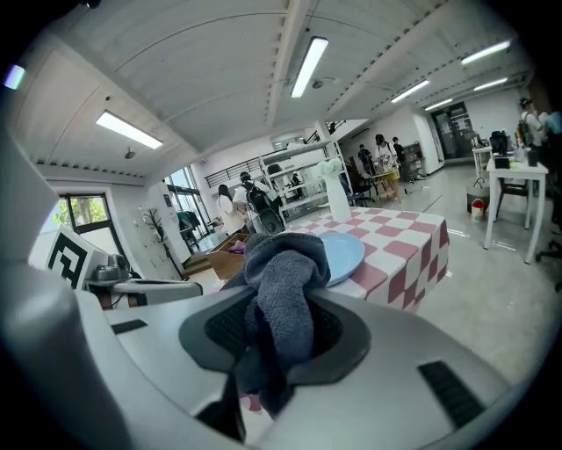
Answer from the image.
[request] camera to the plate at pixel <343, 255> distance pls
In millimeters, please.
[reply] 337 mm
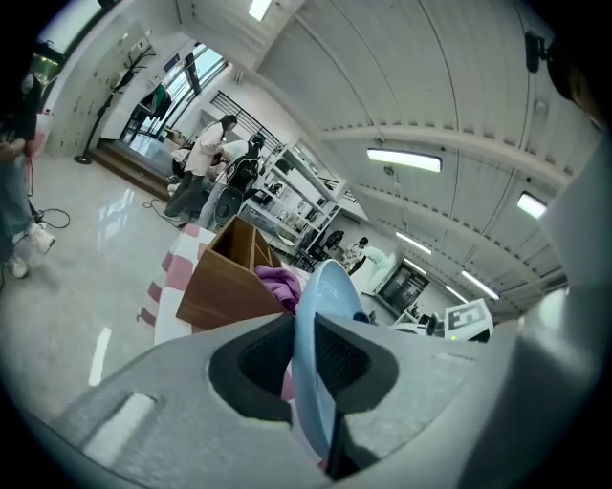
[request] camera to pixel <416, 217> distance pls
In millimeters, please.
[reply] 2972 mm
